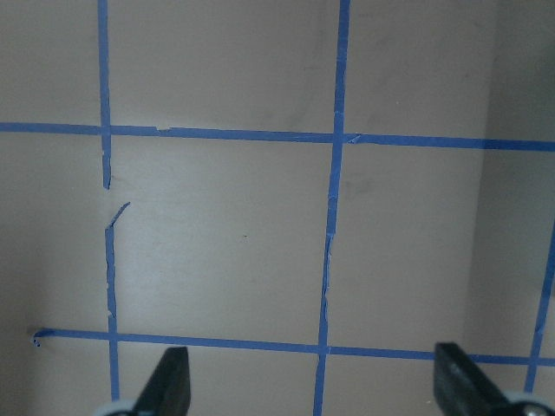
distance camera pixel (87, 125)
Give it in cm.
42.8
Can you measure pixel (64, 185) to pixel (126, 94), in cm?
12.3
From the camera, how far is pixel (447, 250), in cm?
43.6
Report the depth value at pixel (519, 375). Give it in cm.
46.0
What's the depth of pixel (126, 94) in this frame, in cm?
42.1
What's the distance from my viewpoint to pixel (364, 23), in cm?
39.7
